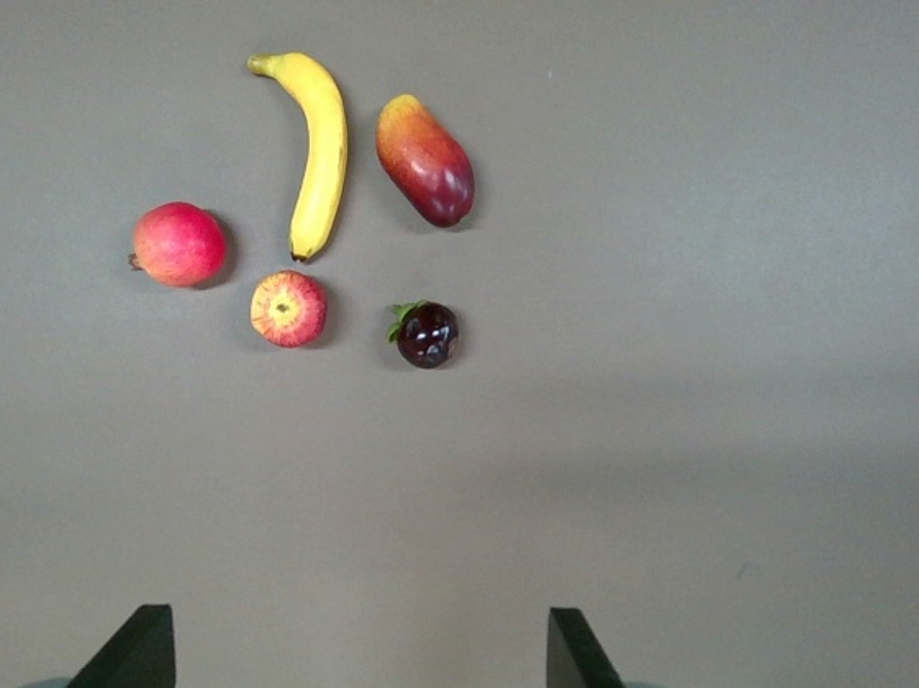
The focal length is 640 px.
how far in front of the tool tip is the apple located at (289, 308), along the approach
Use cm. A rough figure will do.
The apple located at (289, 308) is 41 cm ahead.
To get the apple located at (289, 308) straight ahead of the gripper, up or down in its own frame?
Move the gripper up.
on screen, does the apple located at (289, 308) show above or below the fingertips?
In the image, the apple located at (289, 308) is above the fingertips.
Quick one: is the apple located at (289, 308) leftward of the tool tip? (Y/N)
Y
